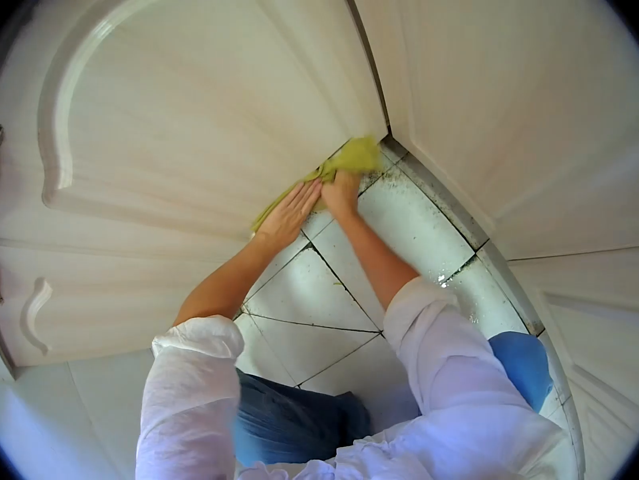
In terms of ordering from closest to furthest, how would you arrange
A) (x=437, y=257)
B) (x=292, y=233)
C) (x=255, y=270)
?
1. (x=255, y=270)
2. (x=292, y=233)
3. (x=437, y=257)

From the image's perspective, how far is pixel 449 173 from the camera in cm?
37.0

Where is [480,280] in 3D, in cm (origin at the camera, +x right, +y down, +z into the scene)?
(38.2, 9.3, 48.5)

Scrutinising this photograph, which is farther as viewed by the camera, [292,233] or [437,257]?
[437,257]

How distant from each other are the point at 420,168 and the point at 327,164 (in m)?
0.28

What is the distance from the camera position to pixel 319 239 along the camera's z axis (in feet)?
2.12

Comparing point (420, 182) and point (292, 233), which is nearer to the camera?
point (292, 233)

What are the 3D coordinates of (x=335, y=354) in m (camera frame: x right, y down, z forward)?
(0.042, 0.301, 0.598)

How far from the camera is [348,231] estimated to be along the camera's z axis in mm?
411

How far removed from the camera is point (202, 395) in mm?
181

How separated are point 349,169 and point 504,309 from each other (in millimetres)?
493

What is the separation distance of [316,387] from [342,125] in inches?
25.83

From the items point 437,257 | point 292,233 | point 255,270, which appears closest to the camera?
point 255,270

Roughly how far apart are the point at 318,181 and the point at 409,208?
256 mm

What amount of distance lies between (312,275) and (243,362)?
38.7 cm

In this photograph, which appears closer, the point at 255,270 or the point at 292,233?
the point at 255,270

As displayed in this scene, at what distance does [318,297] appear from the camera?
63.8 centimetres

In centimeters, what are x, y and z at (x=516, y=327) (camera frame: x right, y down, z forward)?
(49.4, 21.4, 43.6)

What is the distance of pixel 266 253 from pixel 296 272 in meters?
0.28

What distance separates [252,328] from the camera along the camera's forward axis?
70.4cm

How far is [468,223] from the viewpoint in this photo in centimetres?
50.8

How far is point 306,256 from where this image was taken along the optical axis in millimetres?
658

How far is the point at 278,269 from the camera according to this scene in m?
0.69
